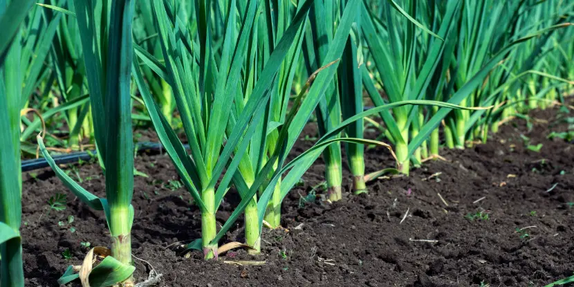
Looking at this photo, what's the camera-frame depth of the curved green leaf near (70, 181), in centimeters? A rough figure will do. 131 centimeters.
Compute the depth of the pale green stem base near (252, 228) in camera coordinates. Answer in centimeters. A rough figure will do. 152 centimeters.
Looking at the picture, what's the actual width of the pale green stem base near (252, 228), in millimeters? 23 millimeters.
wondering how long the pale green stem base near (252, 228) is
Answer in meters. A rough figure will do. 0.09 meters.
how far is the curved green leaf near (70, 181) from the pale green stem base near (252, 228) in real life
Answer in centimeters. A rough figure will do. 34 centimeters.
